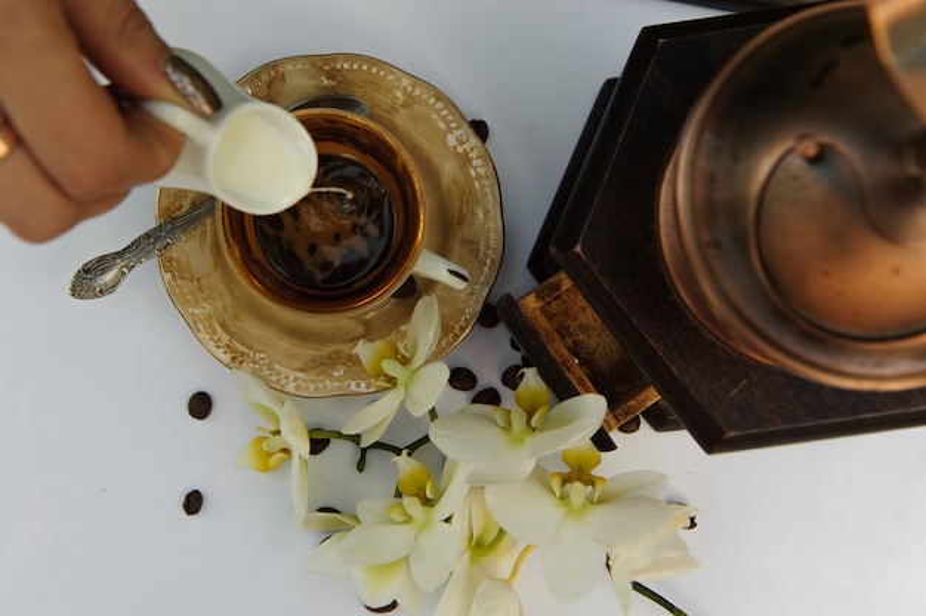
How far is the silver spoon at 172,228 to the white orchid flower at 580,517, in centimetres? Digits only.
19.6
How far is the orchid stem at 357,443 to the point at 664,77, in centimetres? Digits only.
21.1
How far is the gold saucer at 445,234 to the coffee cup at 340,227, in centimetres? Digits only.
4.4
